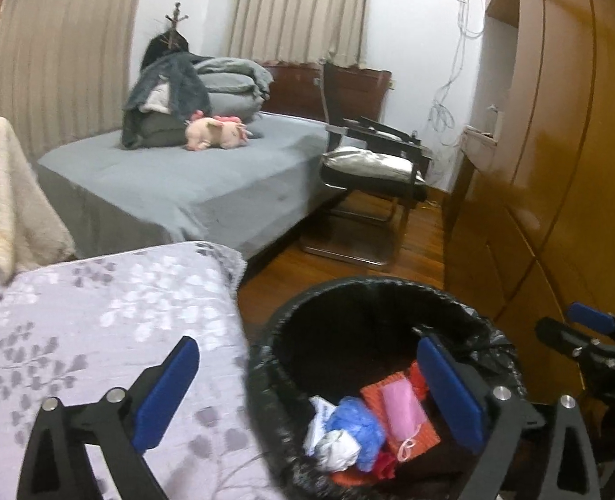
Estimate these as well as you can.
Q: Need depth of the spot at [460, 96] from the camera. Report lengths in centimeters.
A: The camera is 174.5 cm from the spot at [460, 96].
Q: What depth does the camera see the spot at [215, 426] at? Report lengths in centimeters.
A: Roughly 20.2 cm from the viewpoint.
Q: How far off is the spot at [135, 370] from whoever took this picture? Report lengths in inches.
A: The spot at [135, 370] sits about 9.2 in away.
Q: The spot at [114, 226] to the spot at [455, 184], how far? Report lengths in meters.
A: It comes to 2.127 m.
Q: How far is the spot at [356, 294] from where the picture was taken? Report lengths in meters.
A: I'd estimate 0.380 m.
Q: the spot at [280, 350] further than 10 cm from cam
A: yes
